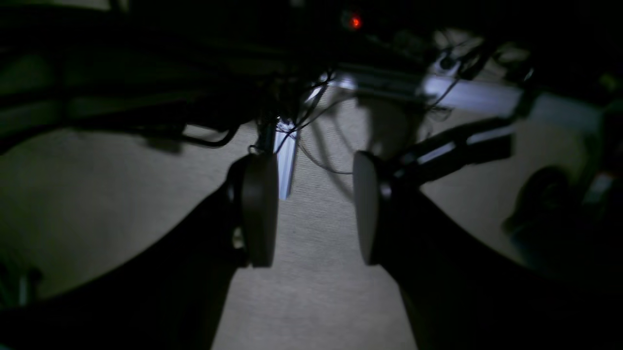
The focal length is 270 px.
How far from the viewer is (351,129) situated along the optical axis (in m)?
0.73

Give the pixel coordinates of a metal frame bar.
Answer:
(467, 94)
